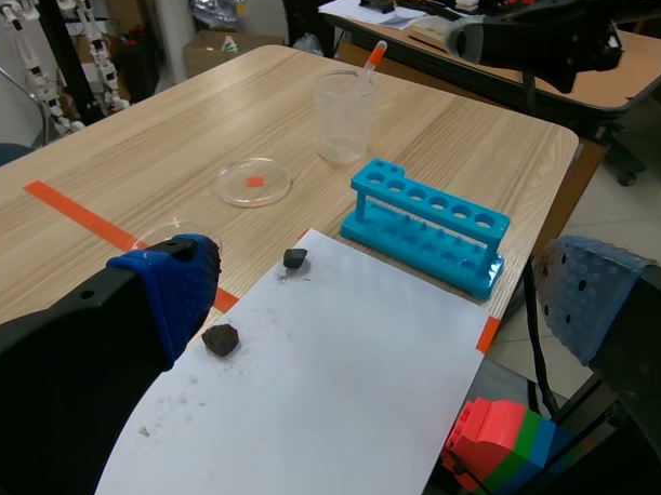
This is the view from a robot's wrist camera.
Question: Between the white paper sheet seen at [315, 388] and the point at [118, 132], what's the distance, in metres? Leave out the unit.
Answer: 0.478

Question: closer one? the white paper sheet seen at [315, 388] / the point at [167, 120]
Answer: white paper sheet seen at [315, 388]

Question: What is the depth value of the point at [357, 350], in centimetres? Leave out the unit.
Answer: 35.9

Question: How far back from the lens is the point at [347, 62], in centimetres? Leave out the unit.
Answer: 112.6

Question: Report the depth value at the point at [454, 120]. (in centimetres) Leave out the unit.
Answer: 65.4

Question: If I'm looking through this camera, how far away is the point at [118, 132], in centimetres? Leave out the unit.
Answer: 60.3

